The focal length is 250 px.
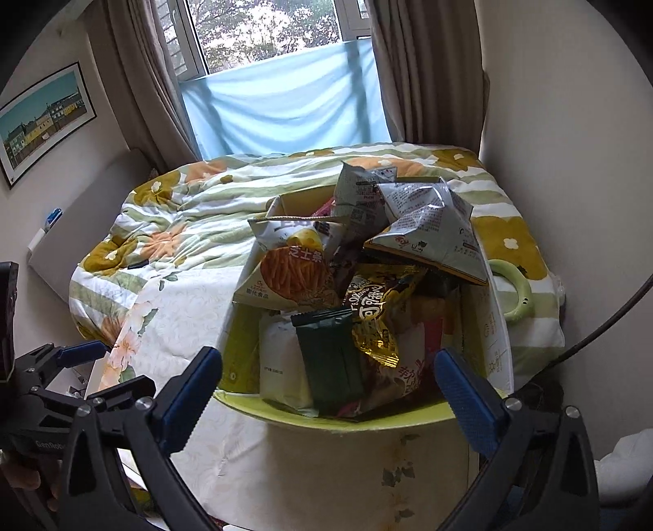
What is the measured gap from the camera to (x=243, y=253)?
800 millimetres

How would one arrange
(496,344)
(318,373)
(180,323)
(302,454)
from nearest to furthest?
1. (496,344)
2. (318,373)
3. (302,454)
4. (180,323)

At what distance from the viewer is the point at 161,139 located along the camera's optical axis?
3.853 feet

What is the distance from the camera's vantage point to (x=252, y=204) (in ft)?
3.129

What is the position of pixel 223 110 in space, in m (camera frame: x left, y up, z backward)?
(0.673, 1.094, -1.255)

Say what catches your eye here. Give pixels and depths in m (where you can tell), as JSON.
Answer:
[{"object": "box", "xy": [339, 419]}, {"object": "green packet", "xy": [329, 360], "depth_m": 0.216}]

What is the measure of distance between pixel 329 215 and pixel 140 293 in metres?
0.498

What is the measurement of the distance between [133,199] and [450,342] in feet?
5.004

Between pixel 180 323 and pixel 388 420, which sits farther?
pixel 180 323

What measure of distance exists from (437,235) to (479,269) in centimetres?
5.5

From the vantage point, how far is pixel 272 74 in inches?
42.79

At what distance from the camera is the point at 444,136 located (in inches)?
45.23

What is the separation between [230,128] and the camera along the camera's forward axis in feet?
4.457

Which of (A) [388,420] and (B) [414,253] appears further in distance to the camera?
(B) [414,253]

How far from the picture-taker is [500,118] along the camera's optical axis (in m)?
0.776

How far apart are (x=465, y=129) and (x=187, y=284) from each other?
146.0 cm

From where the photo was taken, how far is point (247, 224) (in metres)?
0.890

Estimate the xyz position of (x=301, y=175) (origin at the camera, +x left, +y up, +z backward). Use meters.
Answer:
(0.108, 0.443, -1.001)
